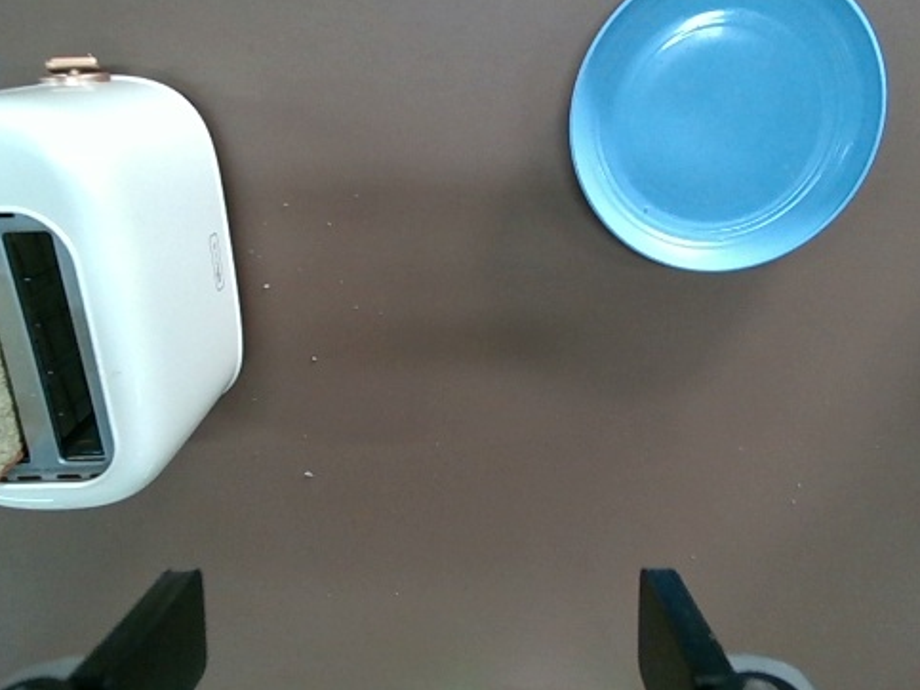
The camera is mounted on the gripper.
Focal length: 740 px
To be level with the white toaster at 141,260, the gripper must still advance 22.2 cm.
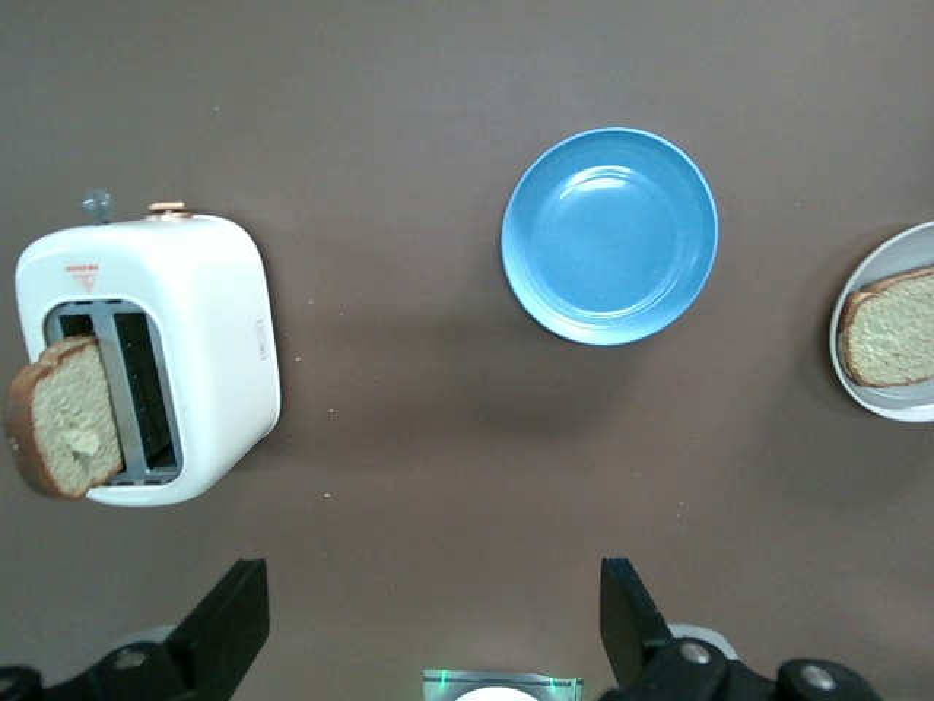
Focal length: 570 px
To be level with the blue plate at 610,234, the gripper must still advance 38.9 cm.
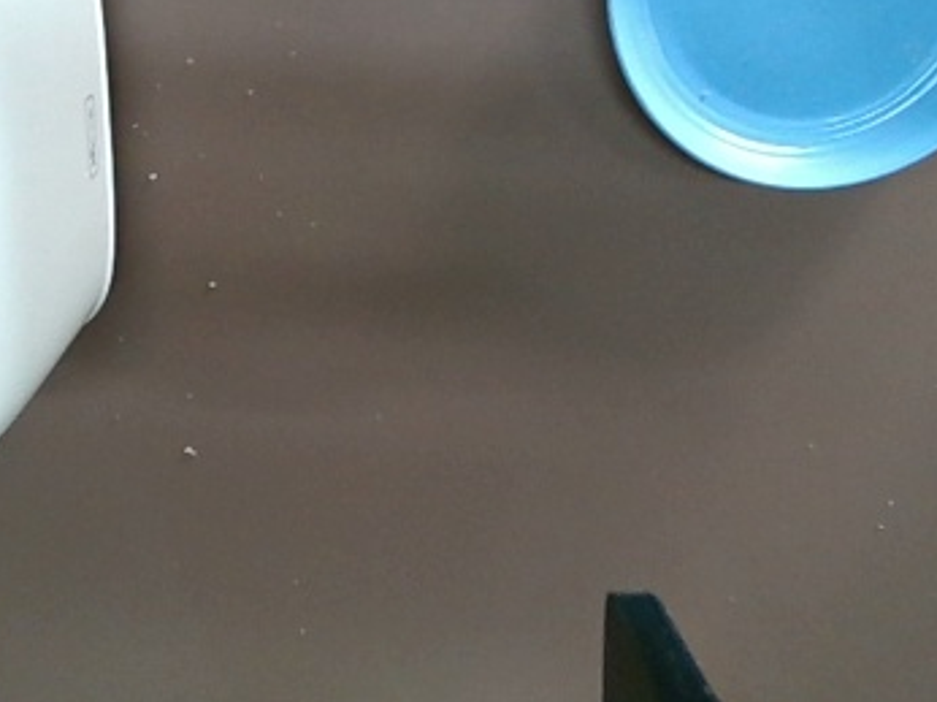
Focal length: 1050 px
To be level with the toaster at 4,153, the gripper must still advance 22.0 cm.
